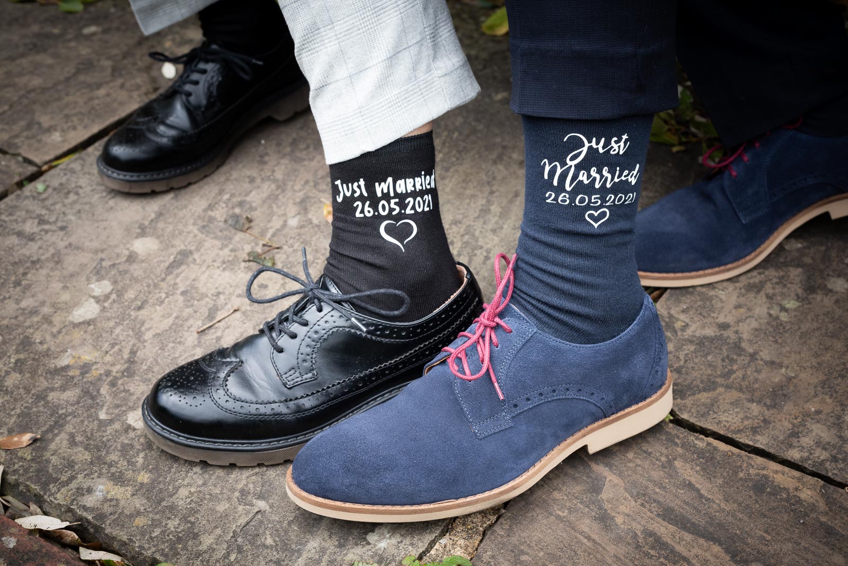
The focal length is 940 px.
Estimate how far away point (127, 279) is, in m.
0.860
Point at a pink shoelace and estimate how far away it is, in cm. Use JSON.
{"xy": [486, 328], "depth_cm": 66.3}
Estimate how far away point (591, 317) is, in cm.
65.3
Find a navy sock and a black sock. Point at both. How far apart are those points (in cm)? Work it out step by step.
Navy sock: at (581, 226), depth ≈ 63.4 cm
Black sock: at (392, 227), depth ≈ 68.6 cm
Offset in the image plane ≈ 12.9 cm
Depth offset = 68.6 - 63.4 = 5.2 cm
Total distance = √(offset in the image plane² + depth offset²) = √(12.9² + 5.2²) = 13.9 cm
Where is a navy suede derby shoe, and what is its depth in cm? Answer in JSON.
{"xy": [486, 420], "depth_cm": 64.8}
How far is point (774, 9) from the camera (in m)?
0.756
